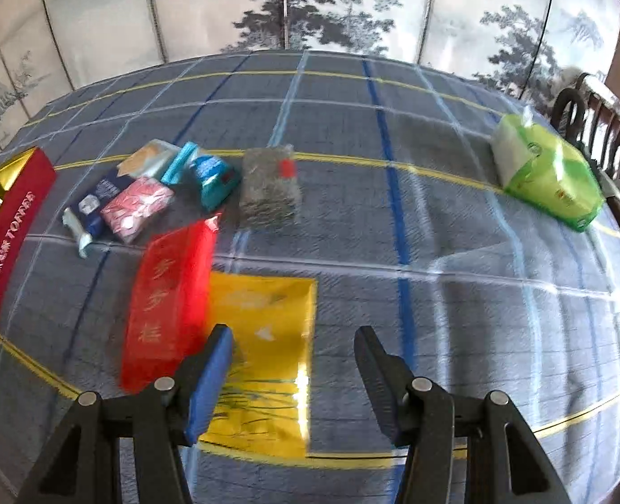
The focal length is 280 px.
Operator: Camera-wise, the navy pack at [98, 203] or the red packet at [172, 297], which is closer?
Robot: The red packet.
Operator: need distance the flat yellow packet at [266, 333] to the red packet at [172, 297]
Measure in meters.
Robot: Approx. 0.051 m.
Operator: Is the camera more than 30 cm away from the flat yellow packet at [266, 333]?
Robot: No.
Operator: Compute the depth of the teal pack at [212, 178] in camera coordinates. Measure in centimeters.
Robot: Approx. 18.4 cm.
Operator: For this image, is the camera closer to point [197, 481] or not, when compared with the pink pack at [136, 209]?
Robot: Yes.
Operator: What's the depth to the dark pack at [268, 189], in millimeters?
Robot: Approx. 165 mm.
